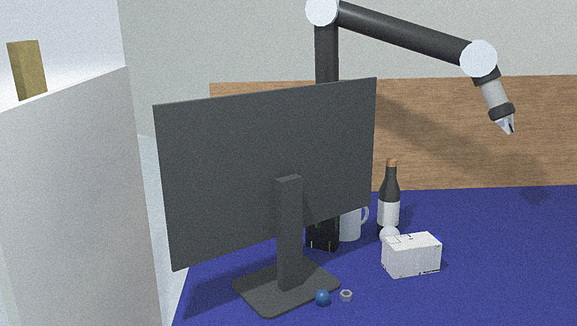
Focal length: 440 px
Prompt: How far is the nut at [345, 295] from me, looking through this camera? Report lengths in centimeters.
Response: 97.3 cm.

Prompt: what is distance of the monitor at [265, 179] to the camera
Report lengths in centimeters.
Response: 91.5 cm.

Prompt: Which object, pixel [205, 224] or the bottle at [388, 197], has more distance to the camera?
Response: The bottle at [388, 197].

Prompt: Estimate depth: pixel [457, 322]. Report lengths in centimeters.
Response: 90.3 cm.

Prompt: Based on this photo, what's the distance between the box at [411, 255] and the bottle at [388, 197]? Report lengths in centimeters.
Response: 19.8 cm.

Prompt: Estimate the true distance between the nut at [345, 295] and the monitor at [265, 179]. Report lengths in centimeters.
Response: 32.1 cm.

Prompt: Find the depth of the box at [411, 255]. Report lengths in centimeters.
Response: 104.3 cm.

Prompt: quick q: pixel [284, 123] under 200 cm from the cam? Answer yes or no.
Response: Yes.

